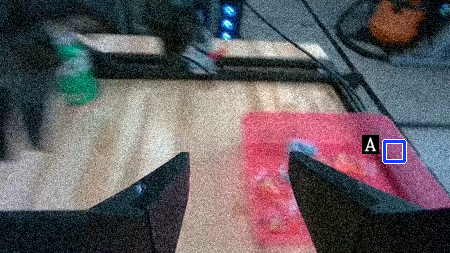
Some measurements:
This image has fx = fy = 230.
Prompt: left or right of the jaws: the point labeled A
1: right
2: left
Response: 1

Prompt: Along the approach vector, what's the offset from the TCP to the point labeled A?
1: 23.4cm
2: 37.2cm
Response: 1

